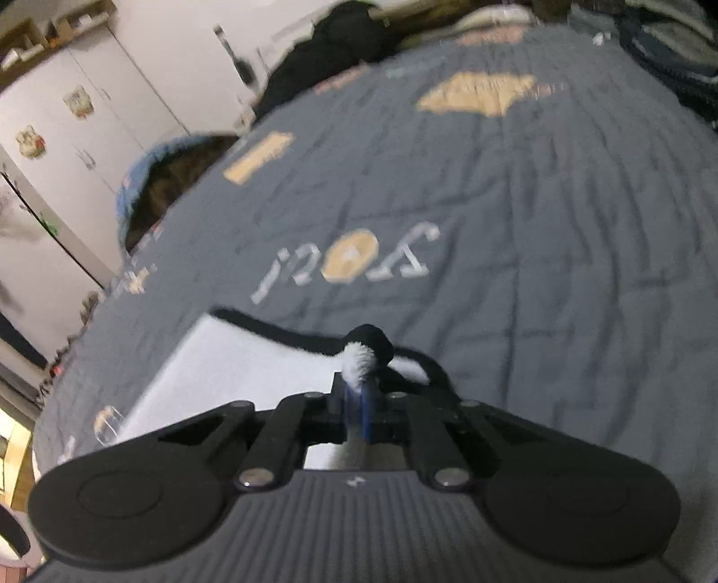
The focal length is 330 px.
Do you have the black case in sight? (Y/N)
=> N
How far apart are the towel located at [251, 363] and the spot at pixel [295, 95] in real space, point to point? No need to be exact. Tell me briefly.
=> 1239 millimeters
Which is closest to the camera between the spot at pixel [612, 130] and the spot at pixel [141, 153]? Answer in a sentence.
=> The spot at pixel [612, 130] is nearer.
What's the depth of the spot at pixel [475, 247] in this frame? No need to be exact. Tell me briefly.
=> 251 millimeters, roughly.
